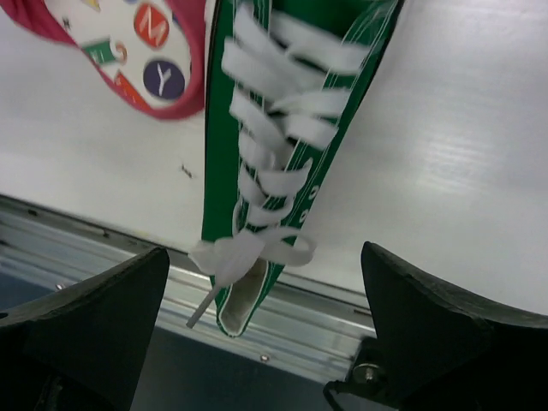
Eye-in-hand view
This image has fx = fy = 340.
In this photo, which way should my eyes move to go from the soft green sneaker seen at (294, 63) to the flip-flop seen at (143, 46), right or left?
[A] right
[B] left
B
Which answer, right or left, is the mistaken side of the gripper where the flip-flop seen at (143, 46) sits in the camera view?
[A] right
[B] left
A
